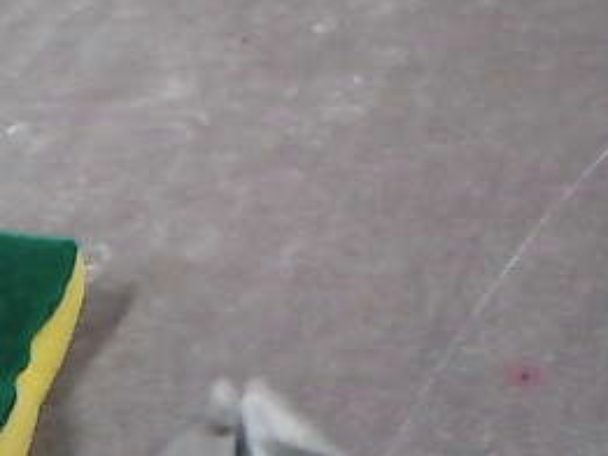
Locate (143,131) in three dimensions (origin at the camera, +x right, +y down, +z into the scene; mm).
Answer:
(-71, -43, 456)

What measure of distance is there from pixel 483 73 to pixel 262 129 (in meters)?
0.10

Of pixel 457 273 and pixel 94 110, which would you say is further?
pixel 94 110

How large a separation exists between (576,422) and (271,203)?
0.492 feet

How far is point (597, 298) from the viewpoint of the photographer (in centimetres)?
33.0

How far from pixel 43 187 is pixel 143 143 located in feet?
0.16

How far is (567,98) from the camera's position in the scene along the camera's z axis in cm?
43.3

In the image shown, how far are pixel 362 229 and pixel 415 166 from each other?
0.144 feet

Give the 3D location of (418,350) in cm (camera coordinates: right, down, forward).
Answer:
(3.4, 3.7, 32.0)

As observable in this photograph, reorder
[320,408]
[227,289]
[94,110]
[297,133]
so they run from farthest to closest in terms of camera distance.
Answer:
1. [94,110]
2. [297,133]
3. [227,289]
4. [320,408]

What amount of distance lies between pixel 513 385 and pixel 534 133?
140 millimetres

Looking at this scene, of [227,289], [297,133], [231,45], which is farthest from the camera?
[231,45]

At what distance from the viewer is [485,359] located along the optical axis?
0.31 meters

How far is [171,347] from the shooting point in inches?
13.16

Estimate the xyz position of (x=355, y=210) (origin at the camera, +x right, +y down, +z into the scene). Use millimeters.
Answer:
(19, -6, 385)

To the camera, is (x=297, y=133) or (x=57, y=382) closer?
(x=57, y=382)

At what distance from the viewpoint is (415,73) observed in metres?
0.47

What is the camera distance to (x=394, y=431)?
294mm

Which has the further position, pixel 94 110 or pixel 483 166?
pixel 94 110

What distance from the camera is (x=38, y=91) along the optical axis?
50.2 centimetres

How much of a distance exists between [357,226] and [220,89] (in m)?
0.13

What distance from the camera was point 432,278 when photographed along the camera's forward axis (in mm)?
347

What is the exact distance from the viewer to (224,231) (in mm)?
385
